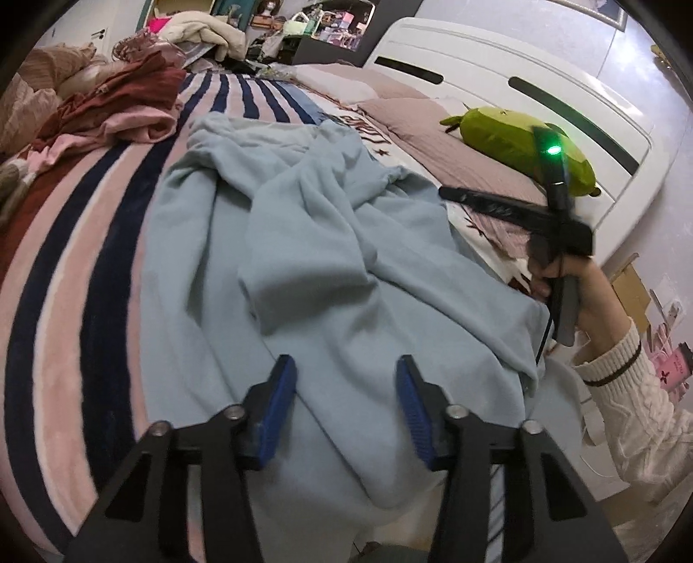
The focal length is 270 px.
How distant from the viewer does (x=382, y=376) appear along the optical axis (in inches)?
4.92

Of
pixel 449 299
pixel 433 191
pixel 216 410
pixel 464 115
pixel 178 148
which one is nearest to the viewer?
pixel 216 410

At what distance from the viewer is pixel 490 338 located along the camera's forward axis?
0.584 ft

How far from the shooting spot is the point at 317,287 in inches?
5.47

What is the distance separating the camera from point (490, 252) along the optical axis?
1.082 feet

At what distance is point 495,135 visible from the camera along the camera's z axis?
44.9 centimetres

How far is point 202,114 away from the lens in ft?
1.211

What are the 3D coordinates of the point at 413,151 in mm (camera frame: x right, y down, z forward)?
(151, -314, 517)

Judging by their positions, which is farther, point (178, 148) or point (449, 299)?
point (178, 148)

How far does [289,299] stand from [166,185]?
14.3 cm

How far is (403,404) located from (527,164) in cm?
60.0

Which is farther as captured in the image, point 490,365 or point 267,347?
point 490,365

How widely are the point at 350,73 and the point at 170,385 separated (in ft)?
4.116

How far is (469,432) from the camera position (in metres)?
0.065

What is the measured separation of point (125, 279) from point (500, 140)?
66.8 centimetres

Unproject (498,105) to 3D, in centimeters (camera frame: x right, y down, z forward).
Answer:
(53.4, -65.6, 63.7)

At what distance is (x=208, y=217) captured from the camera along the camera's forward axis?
16.6 centimetres
